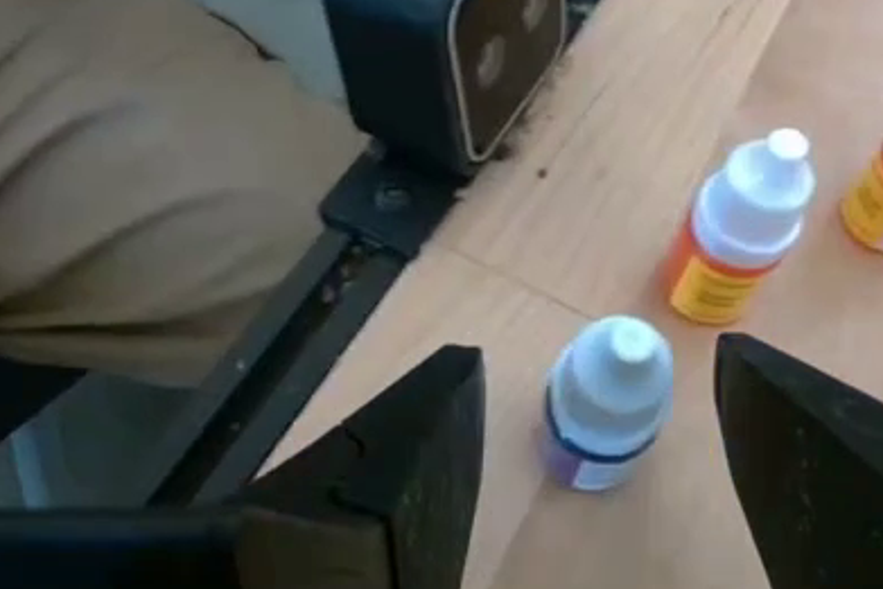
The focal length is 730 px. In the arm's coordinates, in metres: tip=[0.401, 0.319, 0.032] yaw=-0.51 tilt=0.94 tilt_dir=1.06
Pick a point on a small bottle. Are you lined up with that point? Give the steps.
Small bottle: at (604, 400)
Going straight down, the gripper lands at: (603, 361)
Error right in the image ≈ 0.000 m
Error up in the image ≈ -0.006 m
Image right, in the arm's axes = (cos(yaw), sin(yaw)) = (cos(-0.51), sin(-0.51)) = (0.873, -0.488)
Image up, in the arm's axes = (-sin(yaw), cos(yaw)) = (0.488, 0.873)
Move = error right × image right + error up × image up = 0.000 × (0.873, -0.488) + (-0.006) × (0.488, 0.873) = (-0.003, -0.005) m
Goal = tip + move = (0.401, 0.319) + (-0.003, -0.005) = (0.398, 0.314) m
Distance to move = √((-0.003)² + (-0.005)²) = 0.006 m
Lined up (within 0.02 m)? 0.006 < 0.02, so yes
